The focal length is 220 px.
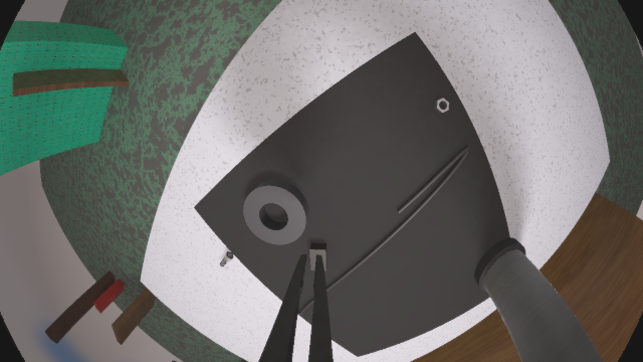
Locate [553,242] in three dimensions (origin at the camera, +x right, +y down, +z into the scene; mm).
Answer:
(408, 109, 209)

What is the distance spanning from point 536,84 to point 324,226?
0.324 m

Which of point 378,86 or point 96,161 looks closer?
point 378,86

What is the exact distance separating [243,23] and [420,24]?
1009mm

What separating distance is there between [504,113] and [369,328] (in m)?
0.360

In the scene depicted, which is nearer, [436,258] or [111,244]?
[436,258]

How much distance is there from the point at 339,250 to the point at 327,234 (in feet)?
0.086

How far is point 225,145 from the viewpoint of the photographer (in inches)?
8.70

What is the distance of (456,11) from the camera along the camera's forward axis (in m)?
0.147

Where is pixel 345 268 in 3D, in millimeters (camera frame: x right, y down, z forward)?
(29, 109, 252)

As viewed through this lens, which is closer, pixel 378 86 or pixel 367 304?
pixel 378 86

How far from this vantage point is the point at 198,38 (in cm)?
84.2

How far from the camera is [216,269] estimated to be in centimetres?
28.3

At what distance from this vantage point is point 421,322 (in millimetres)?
276

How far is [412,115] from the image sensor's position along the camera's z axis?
19.0 cm

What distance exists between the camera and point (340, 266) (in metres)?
0.252

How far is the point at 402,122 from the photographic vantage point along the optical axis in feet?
0.634
